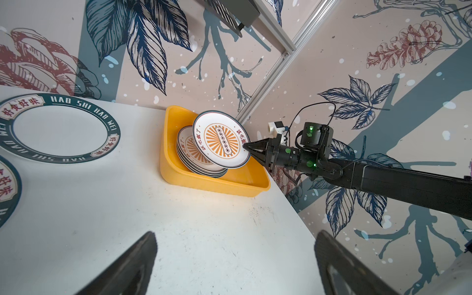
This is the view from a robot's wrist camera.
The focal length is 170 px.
What's the fingertip-to-target distance if the target is the yellow plastic bin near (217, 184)? A rough figure will do.
34 centimetres

Euclidean distance, fingertips → the lettered-rim plate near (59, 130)? A rough figure will do.
42 centimetres

